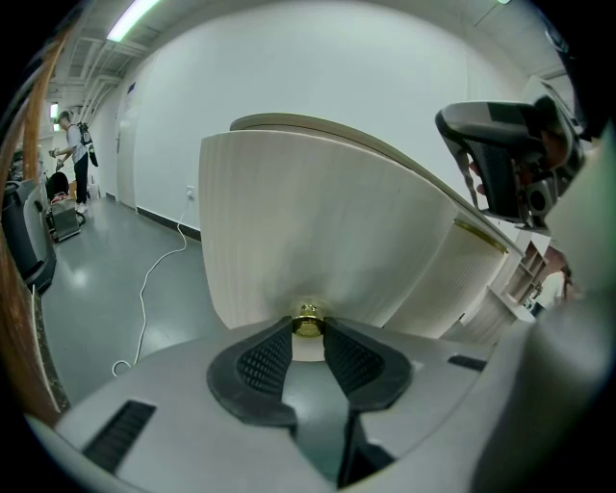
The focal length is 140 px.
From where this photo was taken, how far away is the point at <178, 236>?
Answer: Approximately 108.7 centimetres.
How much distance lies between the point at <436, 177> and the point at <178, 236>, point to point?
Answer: Approximately 169.1 centimetres.
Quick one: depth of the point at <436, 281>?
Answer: Approximately 50.1 centimetres.
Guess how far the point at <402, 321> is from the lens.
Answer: Approximately 63.8 centimetres.
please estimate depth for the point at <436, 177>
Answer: Approximately 20.1 centimetres.
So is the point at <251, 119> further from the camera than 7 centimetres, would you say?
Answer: Yes.
